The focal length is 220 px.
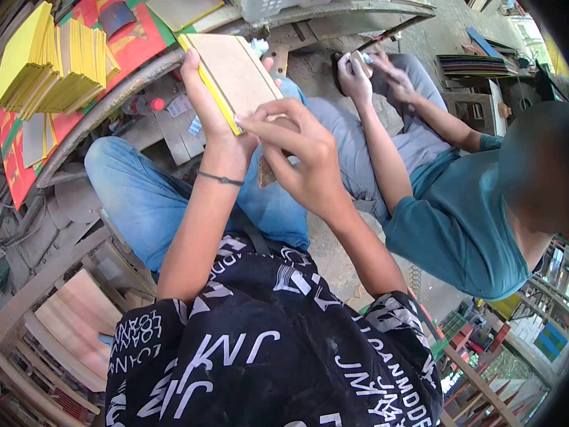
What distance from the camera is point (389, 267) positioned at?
29.8 centimetres

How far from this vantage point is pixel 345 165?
486 mm

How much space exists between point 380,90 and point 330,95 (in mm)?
327

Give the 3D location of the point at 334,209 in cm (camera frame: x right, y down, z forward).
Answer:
(5.2, -0.4, 22.3)

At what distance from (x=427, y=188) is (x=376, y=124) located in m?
0.214

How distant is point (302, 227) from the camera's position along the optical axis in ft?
1.467

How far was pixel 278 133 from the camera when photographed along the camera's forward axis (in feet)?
0.593

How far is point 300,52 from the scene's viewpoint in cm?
84.9

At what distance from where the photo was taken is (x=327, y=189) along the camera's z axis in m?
0.204

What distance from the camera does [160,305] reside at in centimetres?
22.7

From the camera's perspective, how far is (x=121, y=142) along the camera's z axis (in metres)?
0.360

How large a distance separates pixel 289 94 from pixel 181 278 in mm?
344

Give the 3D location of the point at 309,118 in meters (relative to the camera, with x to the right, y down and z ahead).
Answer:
(0.024, -0.087, 0.187)

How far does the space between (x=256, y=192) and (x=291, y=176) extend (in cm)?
21.6

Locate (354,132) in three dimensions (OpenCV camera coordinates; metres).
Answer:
(0.163, -0.186, 0.461)

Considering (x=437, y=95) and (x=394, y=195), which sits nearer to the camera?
(x=394, y=195)

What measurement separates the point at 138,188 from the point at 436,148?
2.360 ft

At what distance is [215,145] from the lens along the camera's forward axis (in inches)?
7.95

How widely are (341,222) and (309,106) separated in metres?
0.349
